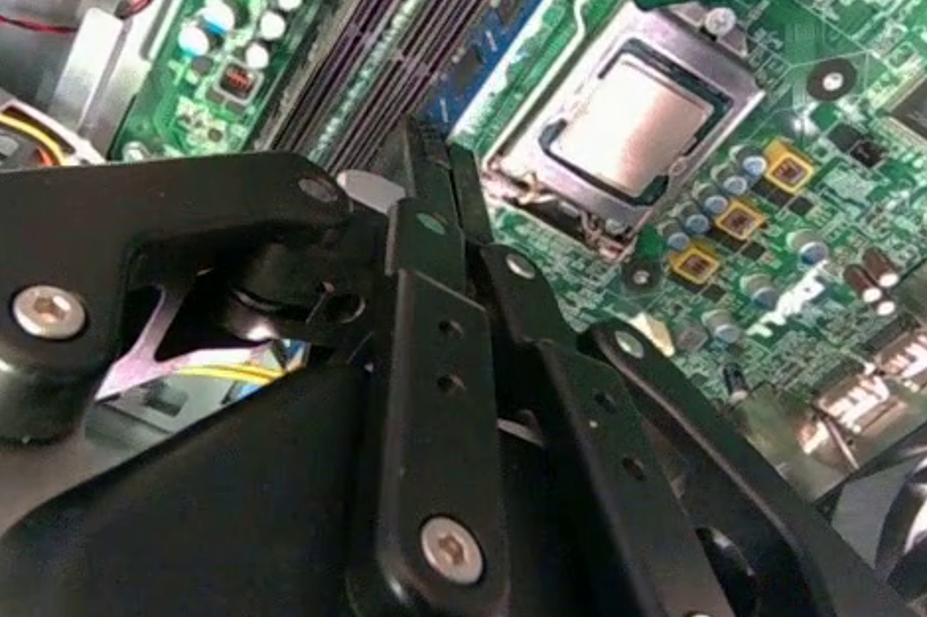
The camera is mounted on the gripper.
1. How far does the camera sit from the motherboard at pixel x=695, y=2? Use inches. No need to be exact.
Roughly 8 inches from the viewpoint.
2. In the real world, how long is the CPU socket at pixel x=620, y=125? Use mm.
About 71 millimeters.
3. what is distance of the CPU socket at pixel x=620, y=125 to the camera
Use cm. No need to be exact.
I'd estimate 21 centimeters.
